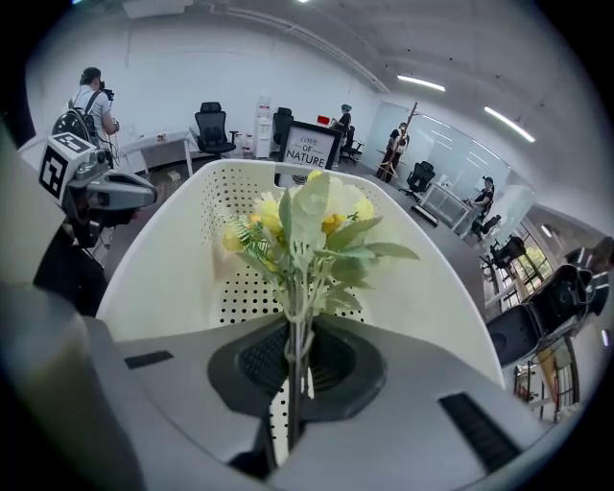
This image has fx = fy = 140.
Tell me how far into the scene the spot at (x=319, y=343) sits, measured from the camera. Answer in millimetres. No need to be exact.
about 80 mm
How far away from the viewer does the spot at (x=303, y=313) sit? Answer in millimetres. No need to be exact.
about 89 mm
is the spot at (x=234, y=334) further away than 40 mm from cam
yes
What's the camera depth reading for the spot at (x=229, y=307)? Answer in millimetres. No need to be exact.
about 175 mm
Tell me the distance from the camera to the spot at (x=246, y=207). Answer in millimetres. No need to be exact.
about 219 mm
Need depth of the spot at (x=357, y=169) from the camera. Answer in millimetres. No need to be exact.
about 3963 mm
